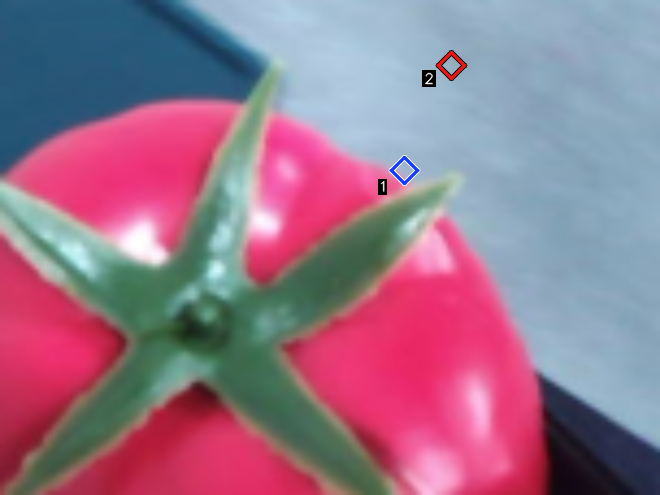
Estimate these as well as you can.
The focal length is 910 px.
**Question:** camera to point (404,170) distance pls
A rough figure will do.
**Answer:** 43 centimetres.

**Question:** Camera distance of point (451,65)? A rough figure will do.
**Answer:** 48 centimetres.

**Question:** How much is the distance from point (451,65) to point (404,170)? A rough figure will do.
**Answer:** 8 centimetres.

